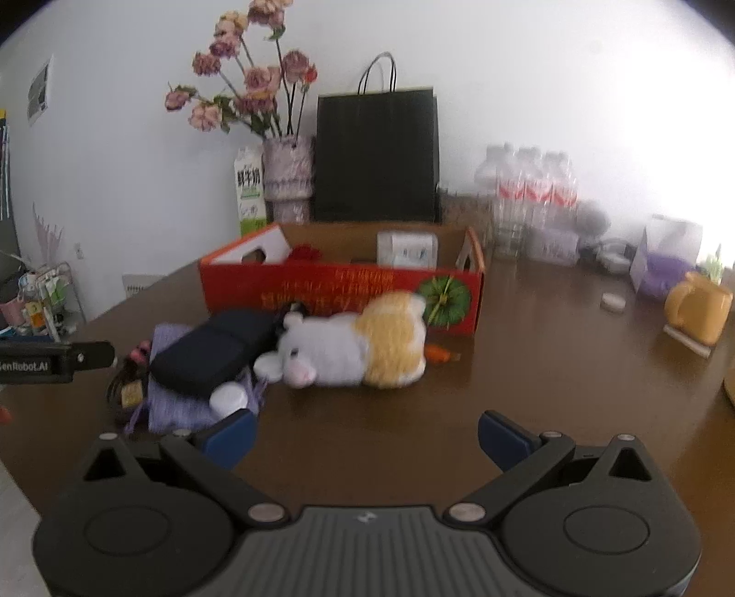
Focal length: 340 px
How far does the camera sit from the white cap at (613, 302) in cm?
From where the picture was taken, the white cap at (613, 302) is about 40.2 cm away.
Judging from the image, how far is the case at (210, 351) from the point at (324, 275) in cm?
The direct distance between the case at (210, 351) and the point at (324, 275) works out to 13.9 cm.
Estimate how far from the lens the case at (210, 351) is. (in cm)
From where the picture was taken, the case at (210, 351) is about 26.3 cm away.
